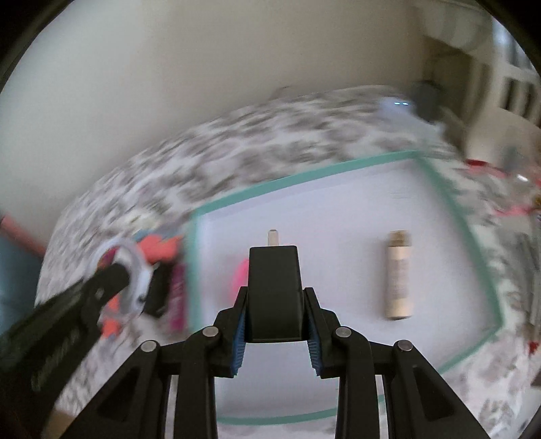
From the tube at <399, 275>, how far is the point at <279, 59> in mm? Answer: About 462 millimetres.
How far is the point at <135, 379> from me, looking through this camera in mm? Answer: About 48 millimetres.
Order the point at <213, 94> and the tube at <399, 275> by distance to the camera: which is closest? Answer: The tube at <399, 275>.
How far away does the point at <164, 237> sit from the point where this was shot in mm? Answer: About 241 millimetres.
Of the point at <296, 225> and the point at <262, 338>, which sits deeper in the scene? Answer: The point at <296, 225>.
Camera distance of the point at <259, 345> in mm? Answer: About 177 millimetres.
